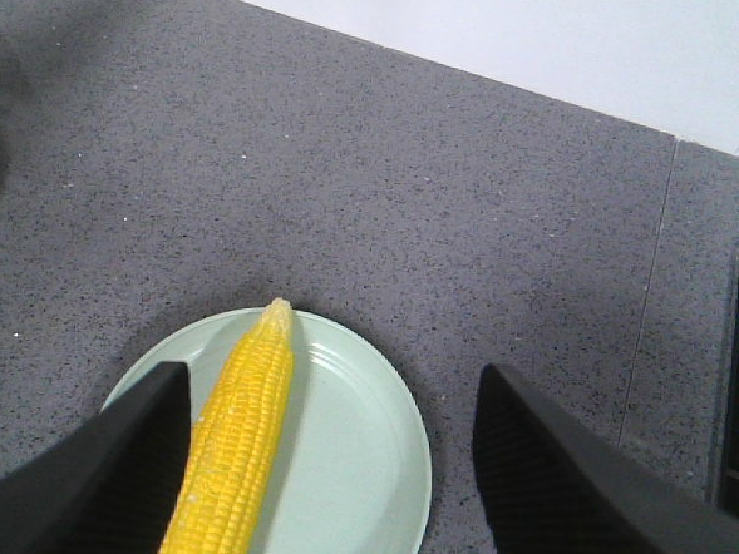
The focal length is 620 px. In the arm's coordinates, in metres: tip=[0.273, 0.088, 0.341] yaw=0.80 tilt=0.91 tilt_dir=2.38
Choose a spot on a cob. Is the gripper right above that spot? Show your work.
Cob: at (239, 426)
Spot straight below the gripper: (327, 547)
Offset right in the image ≈ -0.049 m
Offset up in the image ≈ 0.054 m
Image right, in the arm's axes = (cos(yaw), sin(yaw)) = (cos(0.80), sin(0.80)) = (0.697, 0.717)
Image up, in the arm's axes = (-sin(yaw), cos(yaw)) = (-0.717, 0.697)
Move = offset right × image right + offset up × image up = -0.049 × (0.697, 0.717) + 0.054 × (-0.717, 0.697) = (-0.073, 0.003) m
New position = tip + move = (0.273, 0.088) + (-0.073, 0.003) = (0.200, 0.091) m
Length of the move = √((-0.073)² + 0.003²) = 0.073 m
Lined up (within 0.02 m)? 0.073 ≥ 0.02, so no
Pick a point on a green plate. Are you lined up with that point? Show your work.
Green plate: at (346, 499)
Spot straight below the gripper: (327, 547)
Offset right in the image ≈ 0.010 m
Offset up in the image ≈ 0.025 m
Image right, in the arm's axes = (cos(yaw), sin(yaw)) = (cos(0.80), sin(0.80)) = (0.697, 0.717)
Image up, in the arm's axes = (-sin(yaw), cos(yaw)) = (-0.717, 0.697)
Move = offset right × image right + offset up × image up = 0.010 × (0.697, 0.717) + 0.025 × (-0.717, 0.697) = (-0.011, 0.025) m
New position = tip + move = (0.273, 0.088) + (-0.011, 0.025) = (0.262, 0.113) m
Length of the move = √((-0.011)² + 0.025²) = 0.027 m
Lined up (within 0.02 m)? 0.027 ≥ 0.02, so no
